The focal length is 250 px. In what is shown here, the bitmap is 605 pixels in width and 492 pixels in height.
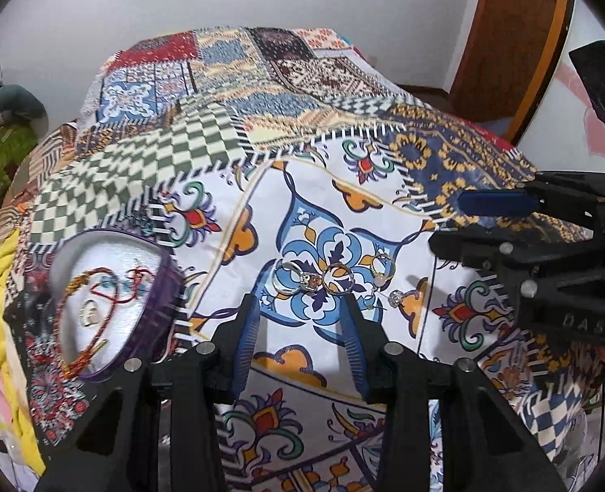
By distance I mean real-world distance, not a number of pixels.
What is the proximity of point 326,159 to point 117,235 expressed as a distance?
0.163m

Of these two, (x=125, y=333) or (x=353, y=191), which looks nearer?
(x=125, y=333)

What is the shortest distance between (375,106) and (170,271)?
0.326 m

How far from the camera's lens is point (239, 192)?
165mm

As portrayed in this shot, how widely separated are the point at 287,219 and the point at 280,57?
53.0 cm

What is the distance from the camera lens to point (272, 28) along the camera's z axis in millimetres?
525

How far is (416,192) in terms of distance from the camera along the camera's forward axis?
0.196m

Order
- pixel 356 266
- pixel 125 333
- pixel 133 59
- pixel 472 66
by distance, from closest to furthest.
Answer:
1. pixel 125 333
2. pixel 356 266
3. pixel 133 59
4. pixel 472 66

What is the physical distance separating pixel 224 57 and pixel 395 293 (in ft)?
2.015

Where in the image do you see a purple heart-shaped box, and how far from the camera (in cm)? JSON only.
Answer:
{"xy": [165, 298], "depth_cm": 12.8}

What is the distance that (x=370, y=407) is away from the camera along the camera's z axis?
118mm

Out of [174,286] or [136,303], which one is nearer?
[136,303]

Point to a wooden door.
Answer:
(503,48)

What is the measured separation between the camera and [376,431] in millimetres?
108

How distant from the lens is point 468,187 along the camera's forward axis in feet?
0.560

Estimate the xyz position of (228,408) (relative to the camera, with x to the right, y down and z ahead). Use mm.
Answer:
(-40, 89, 112)

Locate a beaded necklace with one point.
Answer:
(81,285)

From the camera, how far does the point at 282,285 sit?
16.0cm

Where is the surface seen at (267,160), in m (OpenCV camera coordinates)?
(-0.027, -0.065, 0.183)

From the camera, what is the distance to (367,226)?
180 millimetres

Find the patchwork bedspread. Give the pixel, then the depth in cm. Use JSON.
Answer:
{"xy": [218, 138], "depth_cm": 19.3}
